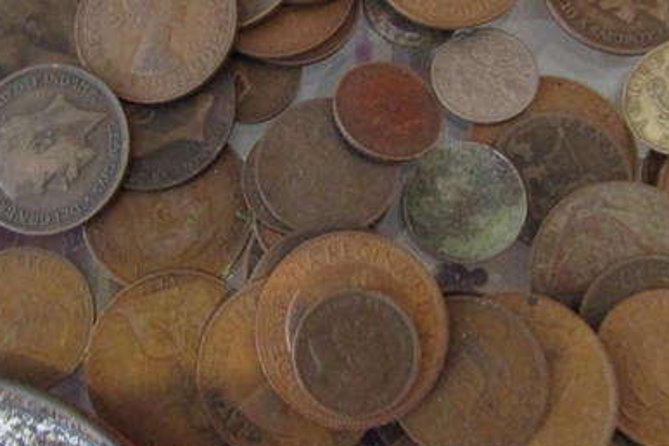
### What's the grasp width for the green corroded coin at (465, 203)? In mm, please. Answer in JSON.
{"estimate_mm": 21}

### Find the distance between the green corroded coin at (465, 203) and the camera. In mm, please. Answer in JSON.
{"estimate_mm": 212}

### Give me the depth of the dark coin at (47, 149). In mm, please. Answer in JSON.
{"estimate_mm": 212}

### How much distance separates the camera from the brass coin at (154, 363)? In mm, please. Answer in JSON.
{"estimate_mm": 205}

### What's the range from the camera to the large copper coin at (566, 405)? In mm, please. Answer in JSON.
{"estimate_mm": 195}

